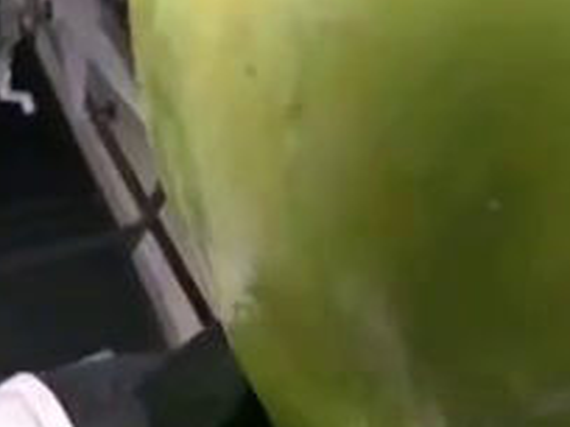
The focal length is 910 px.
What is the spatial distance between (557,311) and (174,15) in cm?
3.5

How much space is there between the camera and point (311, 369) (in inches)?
2.87

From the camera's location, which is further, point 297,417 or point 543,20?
point 297,417

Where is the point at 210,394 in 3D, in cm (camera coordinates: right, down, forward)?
(-0.6, 1.5, 7.7)

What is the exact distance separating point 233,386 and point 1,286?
2349mm

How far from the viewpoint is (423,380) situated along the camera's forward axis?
0.225ft

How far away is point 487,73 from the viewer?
2.25 inches

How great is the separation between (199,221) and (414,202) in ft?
0.064

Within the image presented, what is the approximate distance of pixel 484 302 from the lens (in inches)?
2.54

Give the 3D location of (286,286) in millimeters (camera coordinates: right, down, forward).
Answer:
(0, 5, 69)

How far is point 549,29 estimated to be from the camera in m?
0.056

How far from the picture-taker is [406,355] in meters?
0.068

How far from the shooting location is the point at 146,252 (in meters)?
2.510

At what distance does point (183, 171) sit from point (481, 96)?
0.085 feet

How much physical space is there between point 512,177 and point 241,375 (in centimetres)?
3.2

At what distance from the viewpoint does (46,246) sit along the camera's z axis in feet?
8.000

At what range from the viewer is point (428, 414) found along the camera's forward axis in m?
0.070

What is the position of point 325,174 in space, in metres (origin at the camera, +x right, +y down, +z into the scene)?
(0.003, -0.003, 0.063)

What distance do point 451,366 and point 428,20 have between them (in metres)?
0.026
